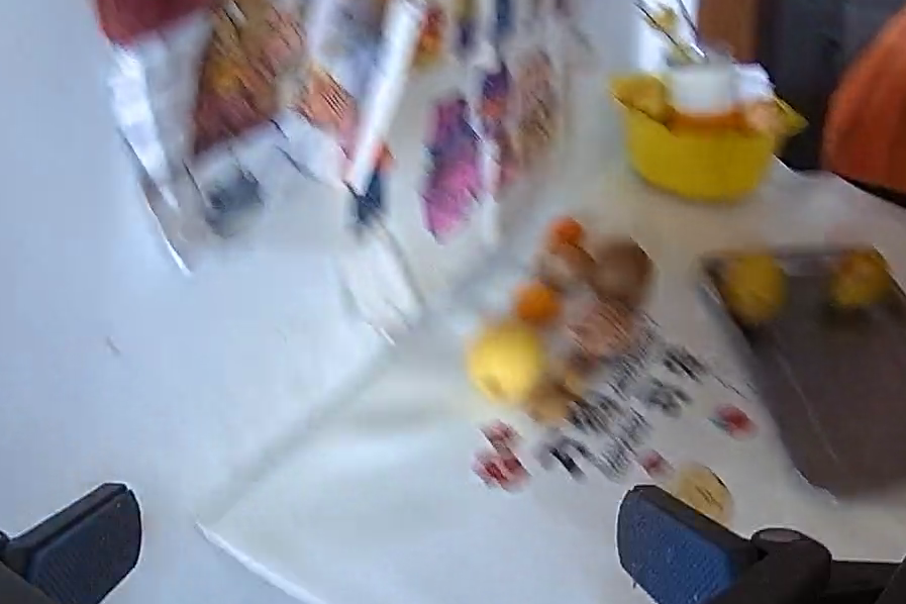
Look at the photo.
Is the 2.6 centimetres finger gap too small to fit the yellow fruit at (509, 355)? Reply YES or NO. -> YES
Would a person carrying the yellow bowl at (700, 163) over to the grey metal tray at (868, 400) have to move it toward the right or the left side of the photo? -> right
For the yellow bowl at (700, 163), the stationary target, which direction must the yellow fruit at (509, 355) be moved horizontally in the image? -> right
